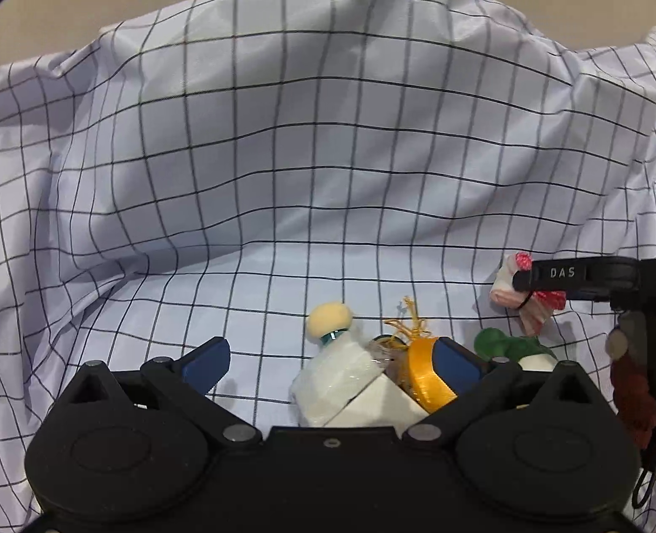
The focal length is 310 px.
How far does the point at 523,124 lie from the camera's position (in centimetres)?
21.8

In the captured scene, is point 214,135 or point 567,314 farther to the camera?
point 567,314

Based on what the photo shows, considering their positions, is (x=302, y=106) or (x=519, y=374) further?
(x=302, y=106)

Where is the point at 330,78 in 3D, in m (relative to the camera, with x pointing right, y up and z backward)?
(0.001, 0.142, -0.208)

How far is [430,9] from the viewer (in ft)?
0.569

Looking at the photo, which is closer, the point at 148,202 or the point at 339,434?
the point at 339,434

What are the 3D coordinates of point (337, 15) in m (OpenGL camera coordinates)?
(0.006, 0.177, -0.170)

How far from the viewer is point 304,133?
9.32 inches

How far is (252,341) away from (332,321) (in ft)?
0.233

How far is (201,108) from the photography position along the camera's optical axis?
0.597 ft

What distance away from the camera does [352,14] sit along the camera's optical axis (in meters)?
0.173

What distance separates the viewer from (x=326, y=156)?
254 millimetres

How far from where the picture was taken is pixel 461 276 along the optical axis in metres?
0.304

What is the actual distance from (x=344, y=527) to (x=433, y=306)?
26.7cm

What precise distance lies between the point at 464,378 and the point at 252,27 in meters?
0.235

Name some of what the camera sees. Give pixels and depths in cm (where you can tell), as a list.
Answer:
- round pom (330, 319): 23.7 cm
- ribbon spool (427, 380)

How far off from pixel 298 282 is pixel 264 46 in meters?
0.203

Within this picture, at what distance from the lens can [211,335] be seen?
0.818 feet
